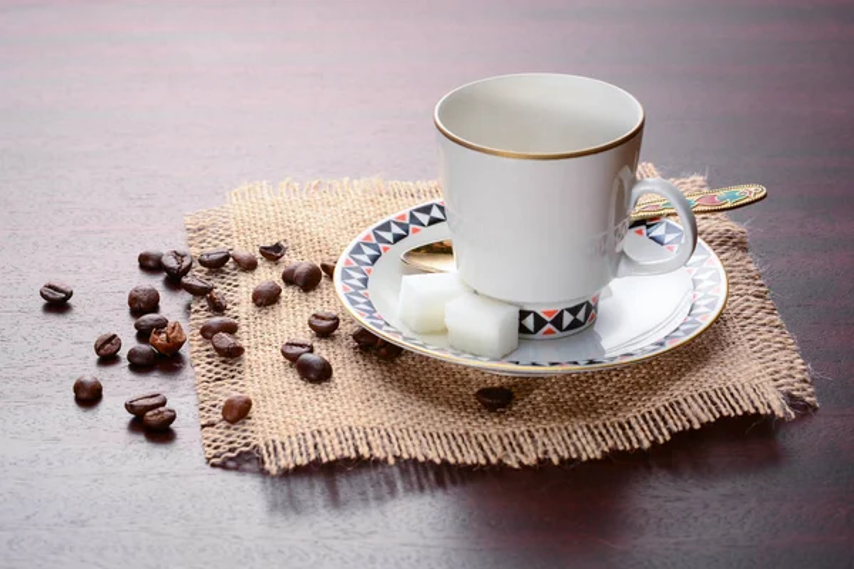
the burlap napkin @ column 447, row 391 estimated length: 7.6 inches
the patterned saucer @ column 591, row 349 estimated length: 4.9 inches
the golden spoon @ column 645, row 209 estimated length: 5.0 inches
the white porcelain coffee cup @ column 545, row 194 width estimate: 2.7 inches
